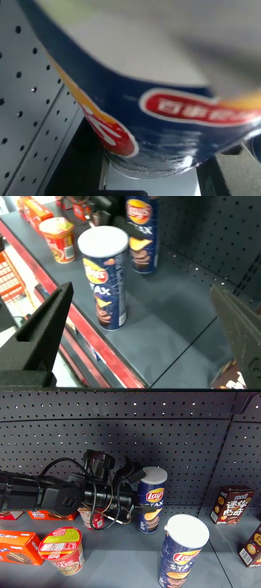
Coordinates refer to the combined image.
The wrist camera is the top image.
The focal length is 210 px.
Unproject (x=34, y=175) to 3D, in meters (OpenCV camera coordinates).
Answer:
(-0.096, 0.077, 0.206)

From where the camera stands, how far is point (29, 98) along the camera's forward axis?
0.582 ft

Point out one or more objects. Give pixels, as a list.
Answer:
- can (183,105)

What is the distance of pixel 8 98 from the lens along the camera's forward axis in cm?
15.8

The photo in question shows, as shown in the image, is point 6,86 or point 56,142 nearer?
point 6,86

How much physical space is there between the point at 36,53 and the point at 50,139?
9.3 centimetres

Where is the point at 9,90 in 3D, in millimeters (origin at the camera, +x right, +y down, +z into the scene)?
(-91, -6, 157)

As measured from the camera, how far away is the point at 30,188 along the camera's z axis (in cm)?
20.6

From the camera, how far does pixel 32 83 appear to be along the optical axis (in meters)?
0.177

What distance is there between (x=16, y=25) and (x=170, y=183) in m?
0.197

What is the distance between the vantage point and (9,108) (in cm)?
16.1

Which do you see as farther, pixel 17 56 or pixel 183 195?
pixel 183 195

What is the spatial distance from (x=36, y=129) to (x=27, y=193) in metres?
0.067

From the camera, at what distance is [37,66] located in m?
0.177

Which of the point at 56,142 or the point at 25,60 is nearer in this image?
the point at 25,60

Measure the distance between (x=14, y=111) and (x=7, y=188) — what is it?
0.070m

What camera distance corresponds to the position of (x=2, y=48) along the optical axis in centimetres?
14.3

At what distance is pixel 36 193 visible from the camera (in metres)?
0.216
